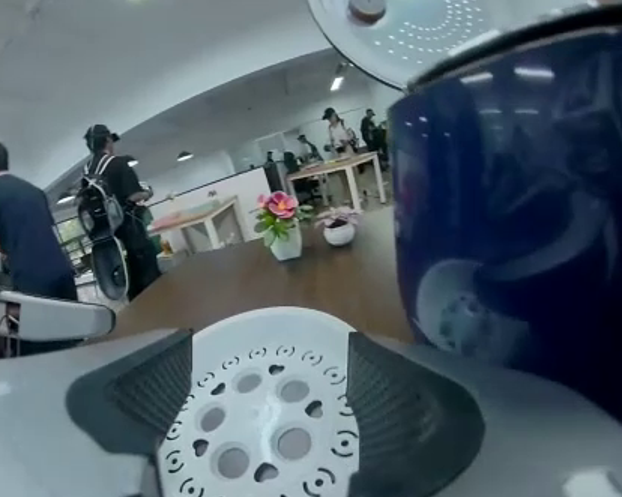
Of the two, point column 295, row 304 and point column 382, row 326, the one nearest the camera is point column 382, row 326.
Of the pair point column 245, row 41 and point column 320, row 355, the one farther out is point column 245, row 41.
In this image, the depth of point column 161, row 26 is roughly 1.674 m.
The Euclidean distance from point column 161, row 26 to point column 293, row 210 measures 3.477 m.
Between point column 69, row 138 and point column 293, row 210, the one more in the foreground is point column 293, row 210.
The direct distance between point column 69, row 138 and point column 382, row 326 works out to 4.624 m.
